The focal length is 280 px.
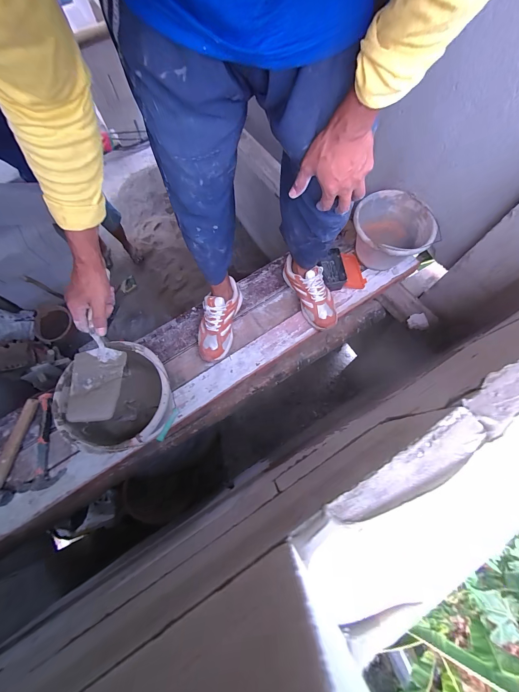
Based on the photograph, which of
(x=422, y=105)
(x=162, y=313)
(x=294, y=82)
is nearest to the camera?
(x=294, y=82)

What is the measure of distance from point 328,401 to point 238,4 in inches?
74.17

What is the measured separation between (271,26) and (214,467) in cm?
180.1

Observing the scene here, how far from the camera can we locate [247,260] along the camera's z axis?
2.22m

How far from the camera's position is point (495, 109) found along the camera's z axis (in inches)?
25.44

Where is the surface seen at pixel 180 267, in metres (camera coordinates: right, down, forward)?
(-0.657, -0.650, 2.333)

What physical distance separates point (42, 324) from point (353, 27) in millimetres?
2345

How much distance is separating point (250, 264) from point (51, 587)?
2212 mm

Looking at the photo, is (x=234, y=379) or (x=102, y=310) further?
(x=234, y=379)

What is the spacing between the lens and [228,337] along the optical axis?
90.7 cm

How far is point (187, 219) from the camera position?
595mm

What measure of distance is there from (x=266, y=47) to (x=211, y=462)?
1817 millimetres

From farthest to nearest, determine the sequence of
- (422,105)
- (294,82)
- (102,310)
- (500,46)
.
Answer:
(422,105)
(500,46)
(102,310)
(294,82)

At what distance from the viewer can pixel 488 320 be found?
919 mm

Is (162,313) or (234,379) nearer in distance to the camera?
(234,379)

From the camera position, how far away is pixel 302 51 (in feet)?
1.15

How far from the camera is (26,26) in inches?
8.87

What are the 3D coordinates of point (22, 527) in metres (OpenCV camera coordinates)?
(-0.663, 0.509, 0.789)

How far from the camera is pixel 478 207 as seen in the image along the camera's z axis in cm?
74.8

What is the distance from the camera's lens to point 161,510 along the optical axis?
1.70 m

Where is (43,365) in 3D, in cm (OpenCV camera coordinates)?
(-126.6, 11.6, 164.9)

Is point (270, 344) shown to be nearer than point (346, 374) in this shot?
Yes

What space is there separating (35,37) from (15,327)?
2158 mm
